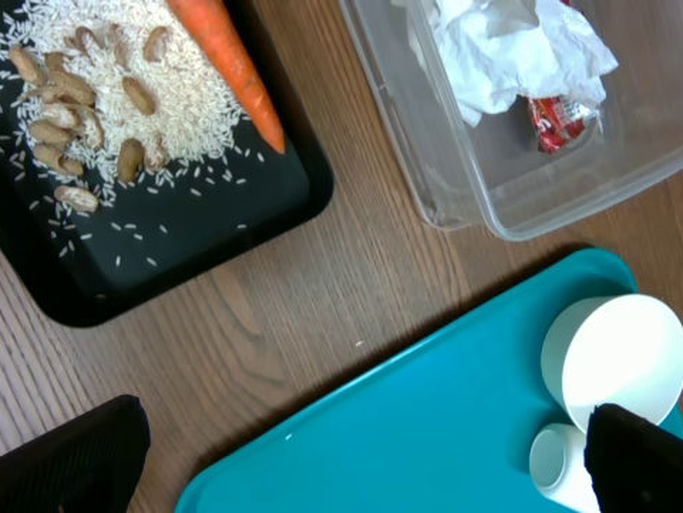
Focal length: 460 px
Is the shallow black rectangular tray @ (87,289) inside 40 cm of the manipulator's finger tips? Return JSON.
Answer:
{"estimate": true}
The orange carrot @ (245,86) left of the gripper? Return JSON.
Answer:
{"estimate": true}
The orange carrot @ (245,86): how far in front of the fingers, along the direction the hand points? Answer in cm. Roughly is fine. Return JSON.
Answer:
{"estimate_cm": 24}
